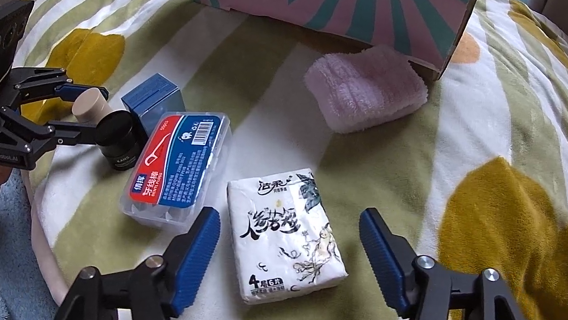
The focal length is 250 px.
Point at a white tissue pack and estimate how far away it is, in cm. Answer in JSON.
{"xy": [284, 233], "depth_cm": 10.5}
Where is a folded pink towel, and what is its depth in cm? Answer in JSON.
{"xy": [368, 87], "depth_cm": 14.1}
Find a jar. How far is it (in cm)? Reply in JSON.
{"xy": [90, 107], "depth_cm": 15.4}
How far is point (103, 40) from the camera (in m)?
0.240
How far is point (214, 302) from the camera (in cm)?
10.2
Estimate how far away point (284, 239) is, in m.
0.103
